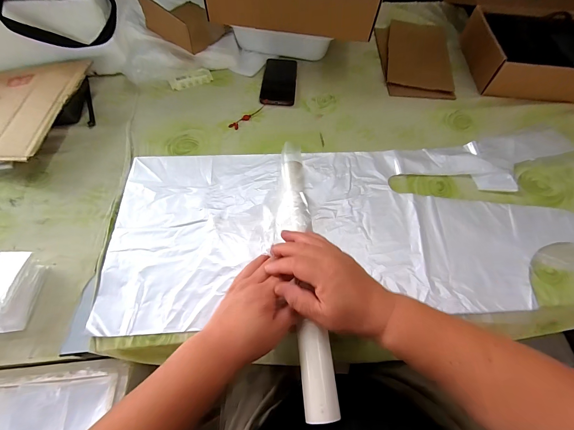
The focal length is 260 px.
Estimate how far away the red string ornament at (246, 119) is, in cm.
55.5
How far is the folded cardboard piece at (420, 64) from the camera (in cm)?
65.7
